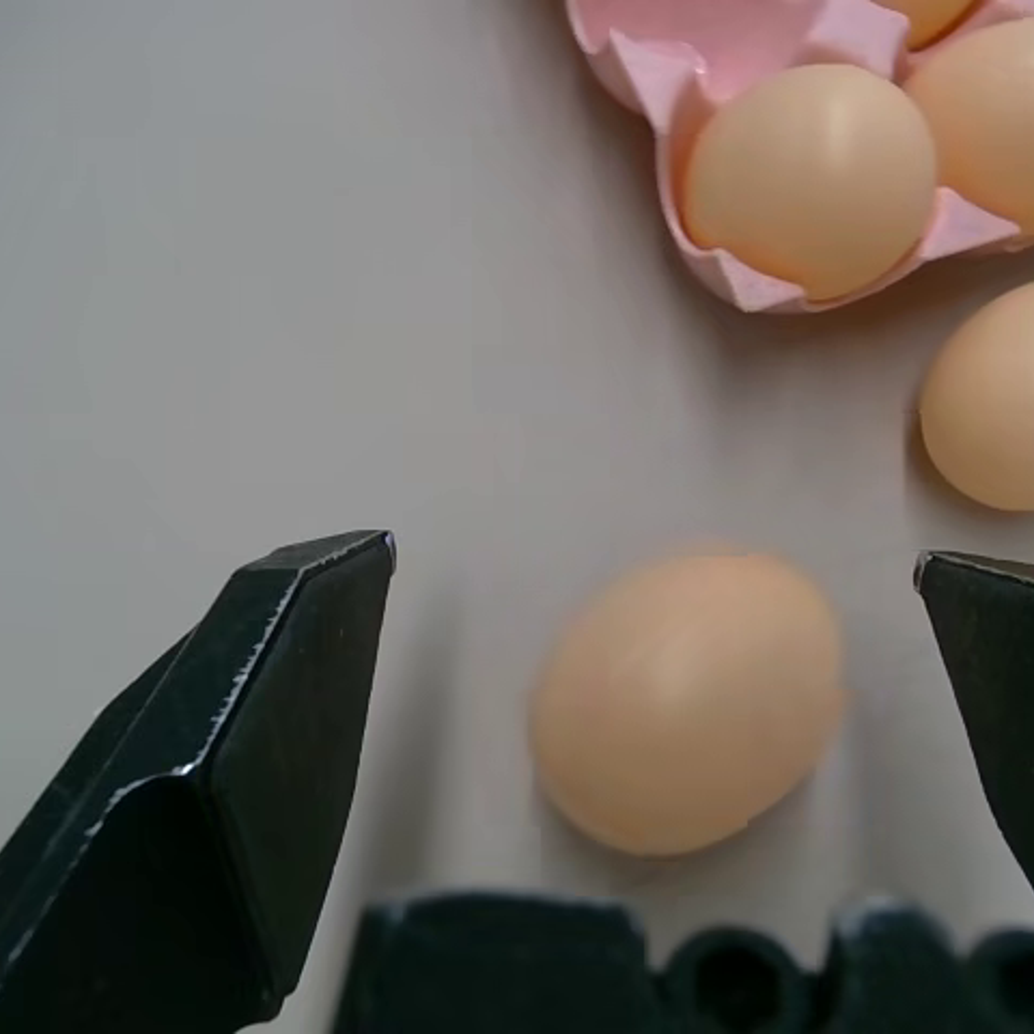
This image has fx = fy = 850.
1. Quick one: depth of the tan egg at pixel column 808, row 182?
It's about 13.4cm away.
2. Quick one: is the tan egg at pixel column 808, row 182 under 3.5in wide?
yes
